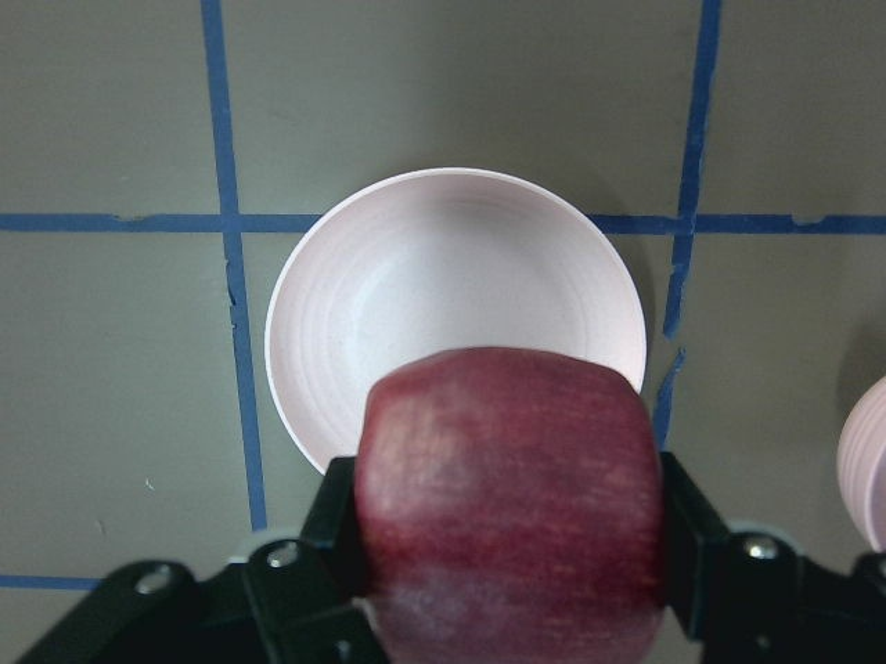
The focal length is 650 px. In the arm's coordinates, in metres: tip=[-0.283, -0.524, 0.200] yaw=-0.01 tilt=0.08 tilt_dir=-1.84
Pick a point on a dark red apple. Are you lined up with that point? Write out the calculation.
Dark red apple: pixel (508, 476)
Going straight down, the gripper lands at: (500, 486)
Offset right in the picture ≈ 0.001 m
Offset up in the picture ≈ 0.020 m
Picture right, in the arm's axes = (cos(yaw), sin(yaw)) = (cos(-0.01), sin(-0.01)) = (1.000, -0.010)
Picture up, in the arm's axes = (-sin(yaw), cos(yaw)) = (0.010, 1.000)
Move = offset right · picture right + offset up · picture up = 0.001 · (1.000, -0.010) + 0.020 · (0.010, 1.000) = (0.001, 0.020) m
Goal = tip + move = (-0.283, -0.524) + (0.001, 0.020) = (-0.282, -0.504) m
Length of the move = √(0.001² + 0.020²) = 0.02002 m
Lined up (within 0.02 m)? 0.02002 ≥ 0.02, so no
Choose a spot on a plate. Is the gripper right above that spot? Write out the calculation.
Plate: pixel (438, 259)
Going straight down, the gripper lands at: (500, 486)
Offset right in the picture ≈ -0.027 m
Offset up in the picture ≈ 0.022 m
Picture right, in the arm's axes = (cos(yaw), sin(yaw)) = (cos(-0.01), sin(-0.01)) = (1.000, -0.010)
Picture up, in the arm's axes = (-sin(yaw), cos(yaw)) = (0.010, 1.000)
Move = offset right · picture right + offset up · picture up = -0.027 · (1.000, -0.010) + 0.022 · (0.010, 1.000) = (-0.027, 0.022) m
Goal = tip + move = (-0.283, -0.524) + (-0.027, 0.022) = (-0.310, -0.502) m
Length of the move = √((-0.027)² + 0.022²) = 0.035 m
Lined up (within 0.02 m)? 0.035 ≥ 0.02, so no
